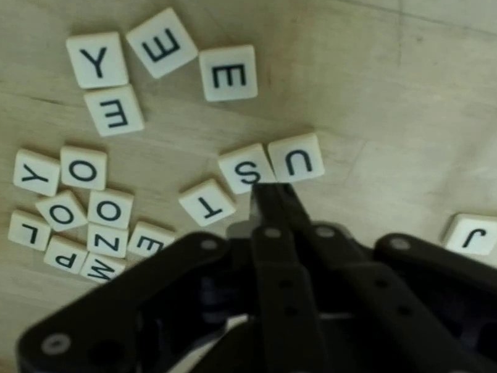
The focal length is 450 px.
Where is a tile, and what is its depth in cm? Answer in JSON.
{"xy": [161, 41], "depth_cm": 15.2}
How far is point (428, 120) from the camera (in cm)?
16.4
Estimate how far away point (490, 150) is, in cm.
16.8
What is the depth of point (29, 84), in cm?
17.3
